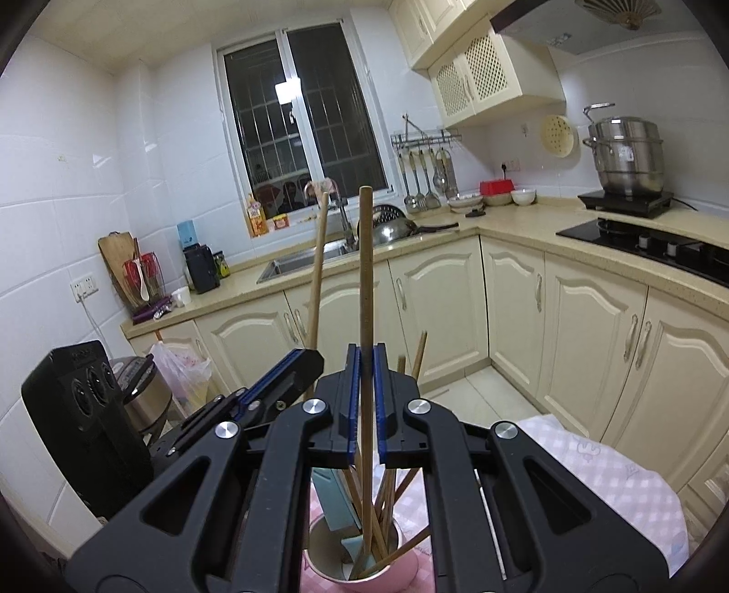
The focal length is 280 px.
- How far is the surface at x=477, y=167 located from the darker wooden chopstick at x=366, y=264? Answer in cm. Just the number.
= 185.8
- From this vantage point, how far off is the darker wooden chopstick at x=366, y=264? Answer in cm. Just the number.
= 14.4
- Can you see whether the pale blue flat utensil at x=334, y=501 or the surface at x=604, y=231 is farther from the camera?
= surface at x=604, y=231
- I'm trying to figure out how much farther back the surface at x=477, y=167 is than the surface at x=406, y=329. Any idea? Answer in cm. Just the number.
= 44.7
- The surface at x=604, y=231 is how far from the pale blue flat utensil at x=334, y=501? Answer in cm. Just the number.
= 101.2
